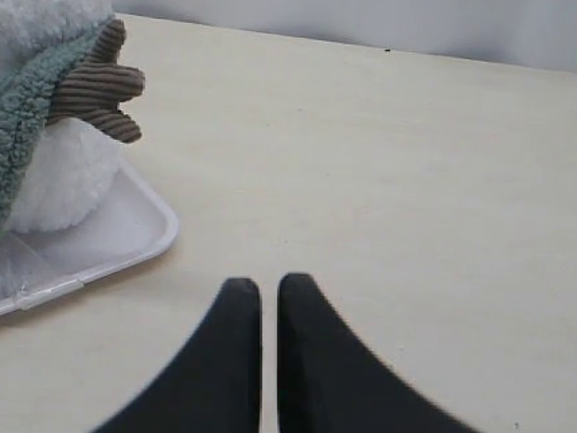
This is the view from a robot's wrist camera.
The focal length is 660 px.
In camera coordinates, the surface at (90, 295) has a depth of 37 centimetres.
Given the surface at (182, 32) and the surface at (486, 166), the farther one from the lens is the surface at (182, 32).
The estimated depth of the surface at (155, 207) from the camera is 43 centimetres.
